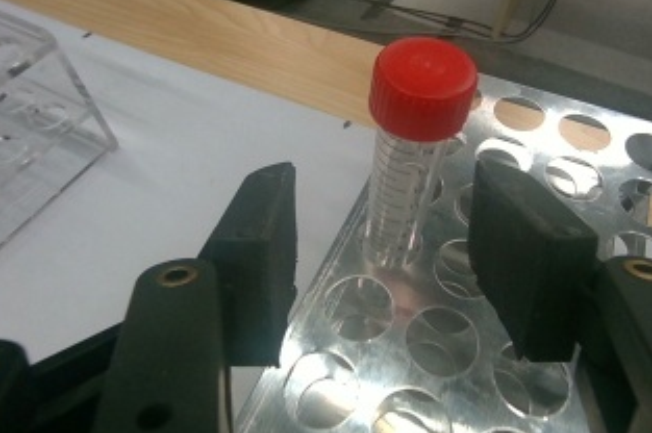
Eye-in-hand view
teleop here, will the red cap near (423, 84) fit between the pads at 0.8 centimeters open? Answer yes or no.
No
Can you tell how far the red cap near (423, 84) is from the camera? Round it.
The camera's distance to the red cap near (423, 84) comes out to 9 centimeters.
